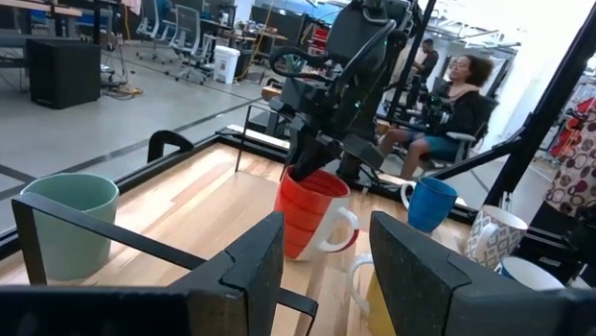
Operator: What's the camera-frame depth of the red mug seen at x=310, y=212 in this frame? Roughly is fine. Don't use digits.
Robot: thirty-seven centimetres
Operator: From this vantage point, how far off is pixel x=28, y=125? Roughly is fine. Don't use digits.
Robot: two hundred fifty-seven centimetres
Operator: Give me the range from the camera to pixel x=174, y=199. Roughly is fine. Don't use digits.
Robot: fifty-six centimetres
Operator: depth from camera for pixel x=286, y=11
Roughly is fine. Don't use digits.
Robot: four hundred eighty-five centimetres
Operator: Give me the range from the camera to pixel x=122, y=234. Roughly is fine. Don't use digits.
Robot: nineteen centimetres
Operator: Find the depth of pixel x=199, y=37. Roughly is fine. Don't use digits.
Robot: five hundred centimetres
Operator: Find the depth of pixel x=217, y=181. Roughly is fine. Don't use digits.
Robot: sixty-five centimetres
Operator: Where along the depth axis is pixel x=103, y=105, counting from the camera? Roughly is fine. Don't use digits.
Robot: three hundred thirty-nine centimetres
